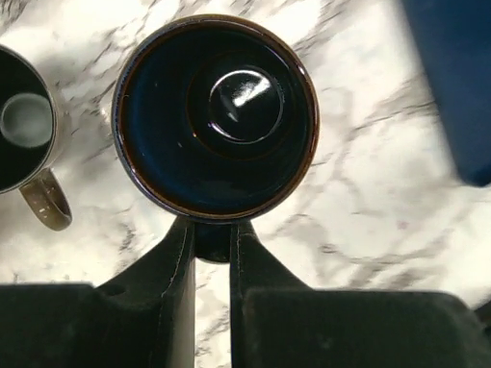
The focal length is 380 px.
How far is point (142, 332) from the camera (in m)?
0.051
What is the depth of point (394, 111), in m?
0.296
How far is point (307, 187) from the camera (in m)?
0.287
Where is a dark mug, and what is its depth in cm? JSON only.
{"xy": [215, 110], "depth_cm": 18.3}
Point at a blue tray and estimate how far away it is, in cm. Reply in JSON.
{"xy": [472, 21], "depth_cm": 30.0}
